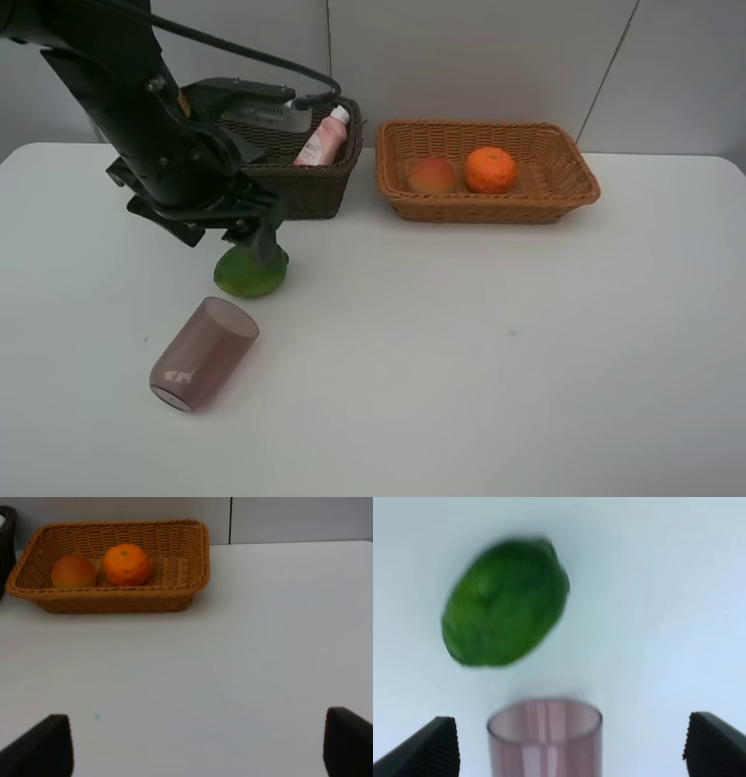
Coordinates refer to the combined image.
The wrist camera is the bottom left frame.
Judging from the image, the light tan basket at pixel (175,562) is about 30 centimeters long.
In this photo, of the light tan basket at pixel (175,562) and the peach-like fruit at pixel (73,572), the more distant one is the light tan basket.
